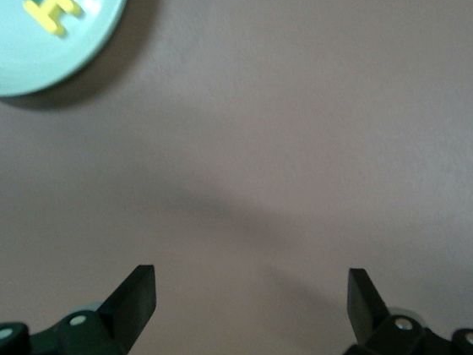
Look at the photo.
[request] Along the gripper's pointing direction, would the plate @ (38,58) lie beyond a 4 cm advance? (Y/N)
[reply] Y.
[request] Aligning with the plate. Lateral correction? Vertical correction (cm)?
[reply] Left: 17.0 cm and up: 13.2 cm.
